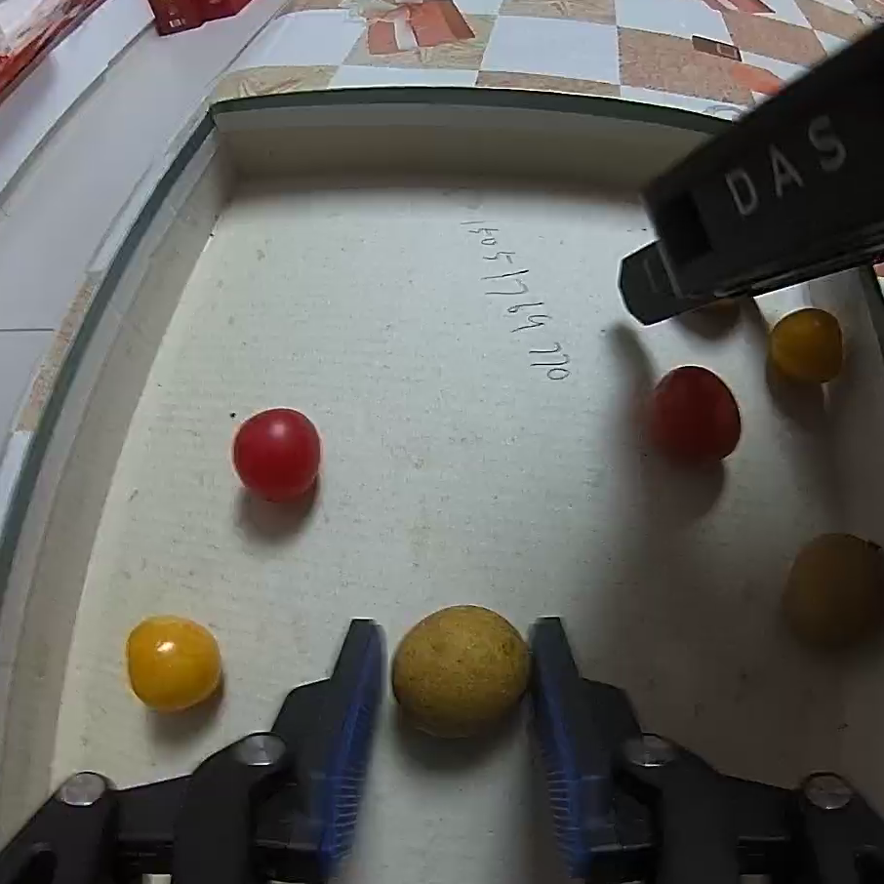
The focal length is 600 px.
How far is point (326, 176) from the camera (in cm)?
19.1
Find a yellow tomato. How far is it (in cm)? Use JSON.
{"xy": [171, 658], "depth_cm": 11.6}
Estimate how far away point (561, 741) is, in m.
0.08
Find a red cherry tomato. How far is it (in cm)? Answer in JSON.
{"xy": [280, 442], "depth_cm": 13.3}
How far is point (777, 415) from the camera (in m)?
0.15
